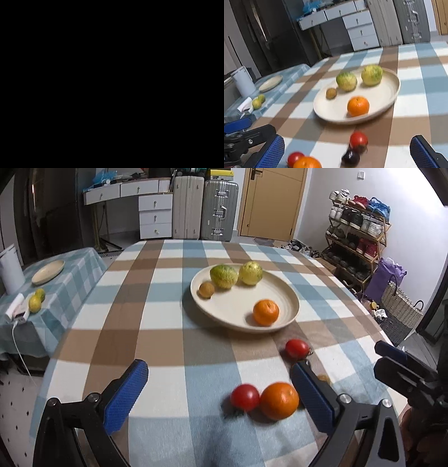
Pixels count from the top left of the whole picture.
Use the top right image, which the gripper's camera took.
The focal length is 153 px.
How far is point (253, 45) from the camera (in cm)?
239.4
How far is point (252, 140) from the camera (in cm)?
14.2
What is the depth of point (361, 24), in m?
1.714
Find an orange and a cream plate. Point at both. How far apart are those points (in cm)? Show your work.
Orange: pixel (358, 106), depth ≈ 27.1 cm
Cream plate: pixel (386, 78), depth ≈ 36.0 cm
Gap across the image ≈ 9.6 cm
Depth gap = 36.0 - 27.1 = 8.9 cm
Distance = √(gap across the image² + depth gap²) = √(9.6² + 8.9²) = 13.1 cm
